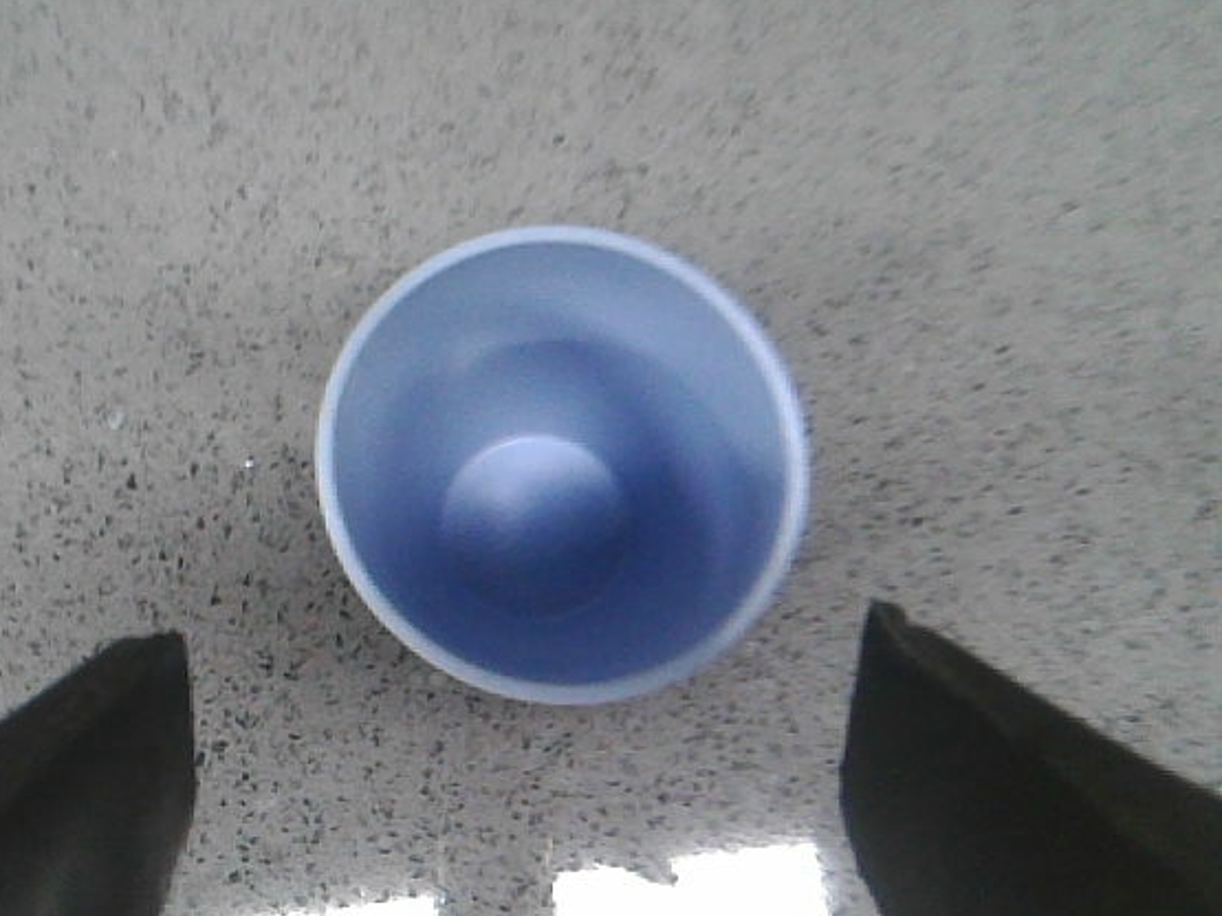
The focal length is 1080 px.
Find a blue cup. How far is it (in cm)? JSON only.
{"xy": [564, 476], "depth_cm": 27.9}
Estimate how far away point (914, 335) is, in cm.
28.9
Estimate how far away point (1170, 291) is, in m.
0.294
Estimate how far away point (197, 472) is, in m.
0.275
